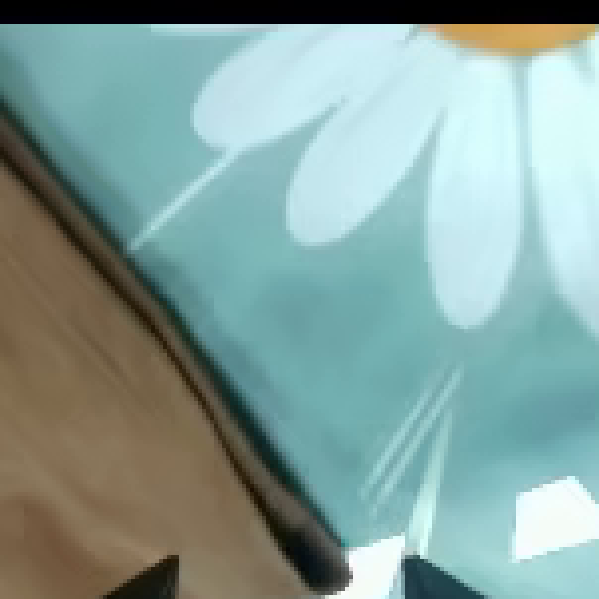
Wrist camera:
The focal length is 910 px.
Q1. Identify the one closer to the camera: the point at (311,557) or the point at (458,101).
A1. The point at (458,101).

